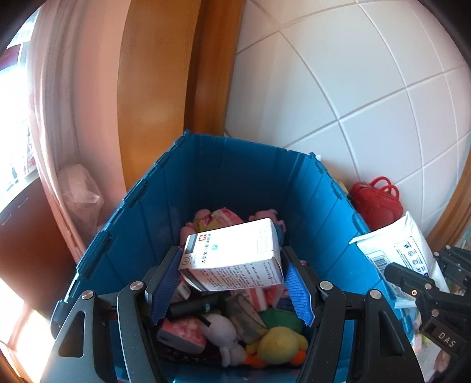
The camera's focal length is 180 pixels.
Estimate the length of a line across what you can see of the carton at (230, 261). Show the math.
Physical span ~ 4.1 cm
Edge pixels: (223, 227), (236, 289)
Apparent span = sqrt((236 - 223)**2 + (289 - 227)**2) = 63 px
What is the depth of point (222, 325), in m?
0.268
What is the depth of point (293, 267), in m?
0.090
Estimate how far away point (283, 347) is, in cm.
21.6
